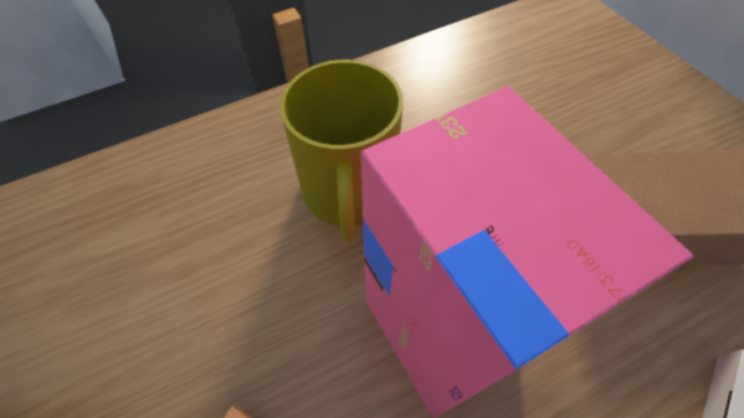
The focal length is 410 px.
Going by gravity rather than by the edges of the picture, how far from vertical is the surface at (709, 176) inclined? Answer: Around 90°
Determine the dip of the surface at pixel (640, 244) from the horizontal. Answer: Around 0°
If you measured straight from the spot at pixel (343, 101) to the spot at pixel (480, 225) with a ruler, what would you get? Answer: Around 22.4 cm
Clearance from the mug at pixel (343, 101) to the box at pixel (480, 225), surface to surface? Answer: Around 3.0 cm
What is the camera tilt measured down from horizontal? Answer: Around 59°
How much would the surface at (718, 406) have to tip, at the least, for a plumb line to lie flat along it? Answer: Around 0°
